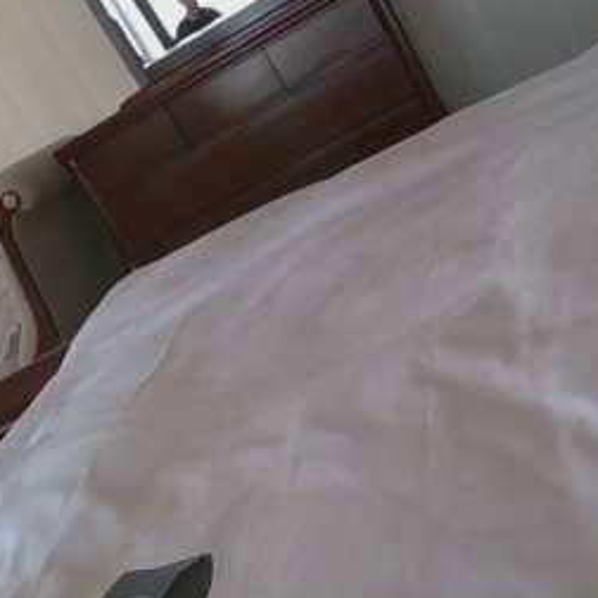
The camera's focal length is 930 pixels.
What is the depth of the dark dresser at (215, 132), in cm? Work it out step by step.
Physical size ≈ 112.0 cm
Endpoints: (92, 194), (404, 38)
Size in the image = √((404 - 92)² + (194 - 38)²) = 349 px
Depth = focal length · physical size / size in the image = 930 · 112.0 / 349 = 298.5 cm
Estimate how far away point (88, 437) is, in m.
0.873
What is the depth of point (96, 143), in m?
2.959
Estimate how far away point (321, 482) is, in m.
0.565
